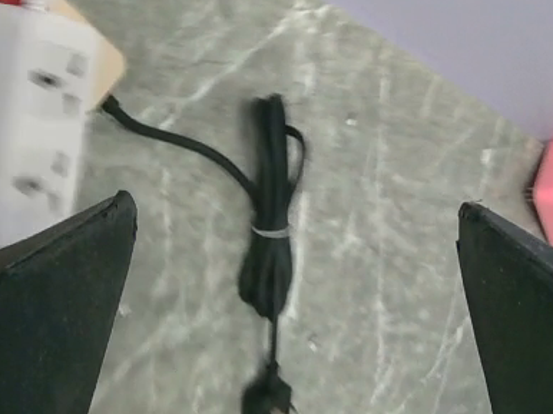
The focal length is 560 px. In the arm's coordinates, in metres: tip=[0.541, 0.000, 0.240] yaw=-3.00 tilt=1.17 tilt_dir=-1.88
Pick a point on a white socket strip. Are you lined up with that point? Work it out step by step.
White socket strip: at (27, 92)
Where the gripper would land if lowered straight down: (31, 202)
Gap right in the picture ≈ -0.008 m
Gap up in the picture ≈ 0.055 m
Picture right, in the arm's axes = (cos(yaw), sin(yaw)) = (cos(-3.00), sin(-3.00)) = (-0.990, -0.141)
Picture up, in the arm's axes = (-sin(yaw), cos(yaw)) = (0.141, -0.990)
Move = gap right × picture right + gap up × picture up = -0.008 × (-0.990, -0.141) + 0.055 × (0.141, -0.990) = (0.016, -0.053) m
Goal = tip + move = (0.541, 0.000) + (0.016, -0.053) = (0.557, -0.053) m
Length of the move = √(0.016² + (-0.053)²) = 0.055 m
Lined up (within 0.02 m)? 0.055 ≥ 0.02, so no
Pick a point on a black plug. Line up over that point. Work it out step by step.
Black plug: at (267, 407)
Where the gripper would land if lowered straight down: (31, 202)
Gap right in the picture ≈ 0.173 m
Gap up in the picture ≈ -0.148 m
Picture right, in the arm's axes = (cos(yaw), sin(yaw)) = (cos(-3.00), sin(-3.00)) = (-0.990, -0.141)
Picture up, in the arm's axes = (-sin(yaw), cos(yaw)) = (0.141, -0.990)
Move = gap right × picture right + gap up × picture up = 0.173 × (-0.990, -0.141) + (-0.148) × (0.141, -0.990) = (-0.192, 0.122) m
Goal = tip + move = (0.541, 0.000) + (-0.192, 0.122) = (0.349, 0.122) m
Length of the move = √((-0.192)² + 0.122²) = 0.227 m
Lined up already (within 0.02 m)? 0.227 ≥ 0.02, so no
